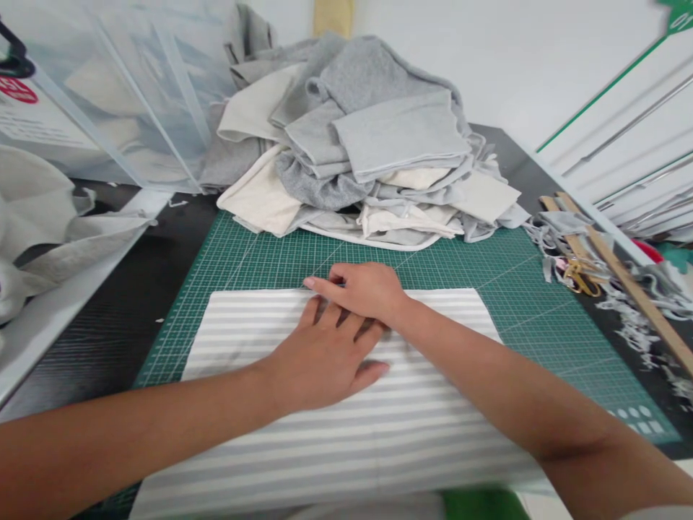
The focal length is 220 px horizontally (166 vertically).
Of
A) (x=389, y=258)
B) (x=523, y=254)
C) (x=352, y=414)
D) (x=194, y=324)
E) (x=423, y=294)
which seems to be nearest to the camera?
(x=352, y=414)

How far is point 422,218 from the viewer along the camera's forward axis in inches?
14.89

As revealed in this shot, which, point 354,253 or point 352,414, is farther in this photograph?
point 354,253

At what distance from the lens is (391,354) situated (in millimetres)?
267

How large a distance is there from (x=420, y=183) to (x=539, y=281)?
0.316 meters

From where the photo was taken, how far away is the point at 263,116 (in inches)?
13.39

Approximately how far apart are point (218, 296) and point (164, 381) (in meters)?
0.117

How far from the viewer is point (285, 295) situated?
298 mm

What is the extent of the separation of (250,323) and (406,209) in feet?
1.034

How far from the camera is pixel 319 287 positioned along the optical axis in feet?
0.874

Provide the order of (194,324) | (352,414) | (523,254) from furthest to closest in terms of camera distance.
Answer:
(523,254) → (194,324) → (352,414)

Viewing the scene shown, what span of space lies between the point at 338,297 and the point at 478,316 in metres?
0.223

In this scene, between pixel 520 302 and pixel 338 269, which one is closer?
pixel 338 269

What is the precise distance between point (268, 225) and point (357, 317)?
216mm

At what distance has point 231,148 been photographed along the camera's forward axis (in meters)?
0.342

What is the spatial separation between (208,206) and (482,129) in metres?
1.104

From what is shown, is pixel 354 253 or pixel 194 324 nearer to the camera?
pixel 194 324

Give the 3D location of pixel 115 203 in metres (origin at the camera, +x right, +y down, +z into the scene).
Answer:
(-0.378, -0.124, 0.375)

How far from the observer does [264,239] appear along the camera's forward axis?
14.02 inches

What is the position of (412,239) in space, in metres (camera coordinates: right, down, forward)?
(0.117, -0.047, 0.385)

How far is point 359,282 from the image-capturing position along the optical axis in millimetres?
253

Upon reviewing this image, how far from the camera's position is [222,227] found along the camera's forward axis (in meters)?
0.359

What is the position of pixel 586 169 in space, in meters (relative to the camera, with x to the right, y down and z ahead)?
(1.169, -0.583, 1.033)
